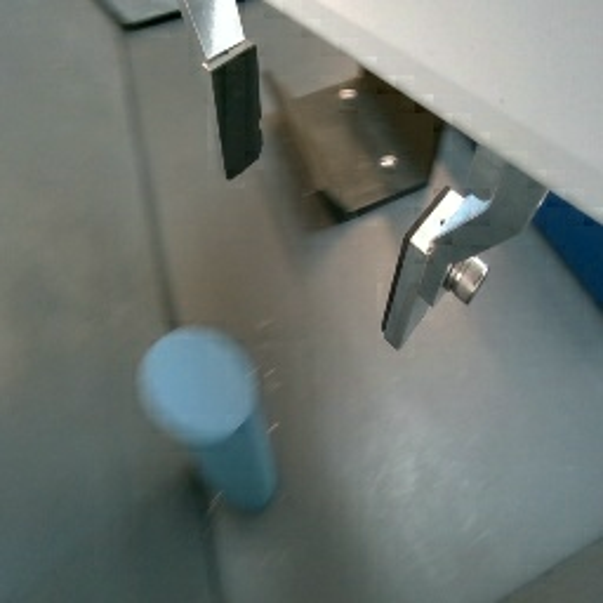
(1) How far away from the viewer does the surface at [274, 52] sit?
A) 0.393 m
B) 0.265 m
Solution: A
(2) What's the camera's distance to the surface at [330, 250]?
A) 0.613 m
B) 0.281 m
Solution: B
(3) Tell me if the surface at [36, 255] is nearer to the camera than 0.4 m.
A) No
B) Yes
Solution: B
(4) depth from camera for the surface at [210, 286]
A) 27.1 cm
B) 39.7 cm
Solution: A
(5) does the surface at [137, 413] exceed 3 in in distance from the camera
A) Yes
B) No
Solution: A
